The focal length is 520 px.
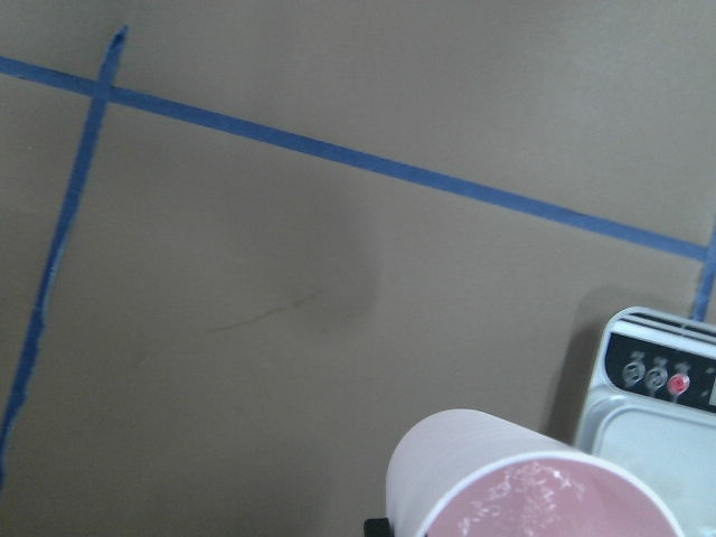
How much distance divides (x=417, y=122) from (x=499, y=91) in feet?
0.180

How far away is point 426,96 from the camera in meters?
0.321

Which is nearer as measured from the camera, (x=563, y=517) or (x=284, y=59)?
(x=563, y=517)

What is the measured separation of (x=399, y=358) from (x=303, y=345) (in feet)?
0.197

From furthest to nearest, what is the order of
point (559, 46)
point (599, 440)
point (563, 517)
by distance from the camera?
point (559, 46) > point (599, 440) > point (563, 517)

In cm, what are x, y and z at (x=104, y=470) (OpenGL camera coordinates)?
(-15.4, -12.0, -31.4)

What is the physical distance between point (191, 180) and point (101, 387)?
137mm

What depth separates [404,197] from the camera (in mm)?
321

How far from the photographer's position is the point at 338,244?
1.049 ft

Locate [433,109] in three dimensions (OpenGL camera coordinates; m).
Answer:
(0.046, 0.100, -0.321)

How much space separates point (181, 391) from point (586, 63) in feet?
1.058

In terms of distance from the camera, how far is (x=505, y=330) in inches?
12.75

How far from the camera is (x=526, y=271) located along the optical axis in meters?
0.324

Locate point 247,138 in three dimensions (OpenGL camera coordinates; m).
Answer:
(-0.067, 0.081, -0.315)

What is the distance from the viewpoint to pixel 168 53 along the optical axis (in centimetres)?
31.2

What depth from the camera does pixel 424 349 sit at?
323mm

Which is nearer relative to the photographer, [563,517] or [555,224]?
[563,517]

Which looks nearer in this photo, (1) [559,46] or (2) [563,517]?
(2) [563,517]

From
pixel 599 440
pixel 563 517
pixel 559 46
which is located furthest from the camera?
pixel 559 46

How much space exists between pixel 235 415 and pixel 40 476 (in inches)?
4.79

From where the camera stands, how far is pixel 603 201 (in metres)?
0.326

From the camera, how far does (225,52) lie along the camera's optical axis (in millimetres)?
314

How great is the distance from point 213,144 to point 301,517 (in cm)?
23.4
